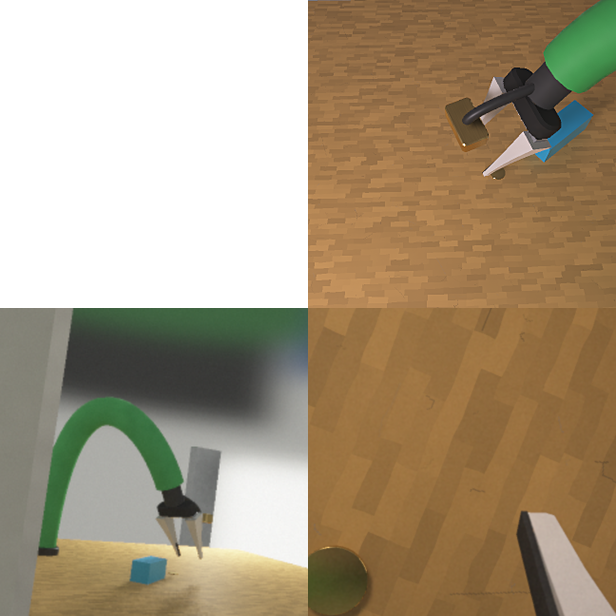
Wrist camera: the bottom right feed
Input: The coin sideways from the fingers: how far, in mm?
Output: Left 29 mm
Input: how far forward along the gripper's axis is the coin relative to the finger tips
Measure in mm.
Output: Approximately 19 mm
